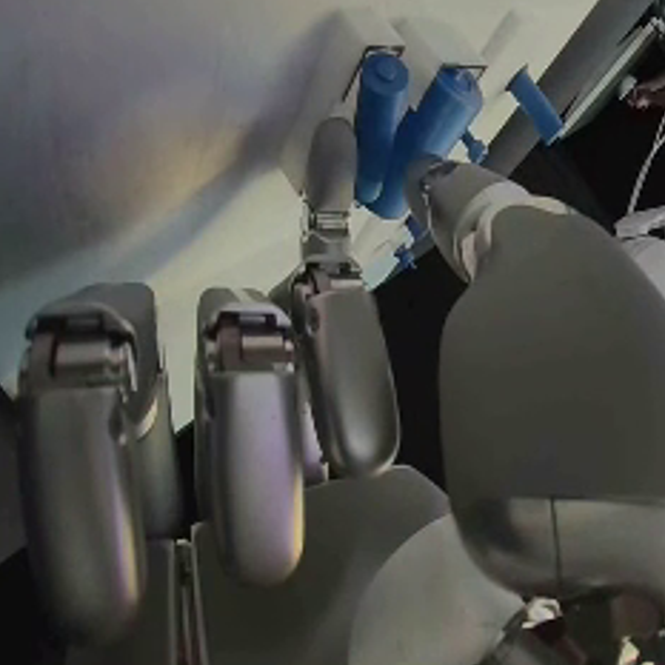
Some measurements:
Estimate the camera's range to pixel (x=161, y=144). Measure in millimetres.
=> 88 millimetres.
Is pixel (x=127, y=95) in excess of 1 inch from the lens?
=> Yes.
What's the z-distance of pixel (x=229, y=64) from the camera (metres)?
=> 0.083 metres.
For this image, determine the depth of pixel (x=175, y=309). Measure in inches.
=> 6.4 inches.
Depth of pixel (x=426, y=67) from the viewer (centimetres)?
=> 10.7 centimetres.
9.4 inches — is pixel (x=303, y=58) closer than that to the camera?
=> Yes.
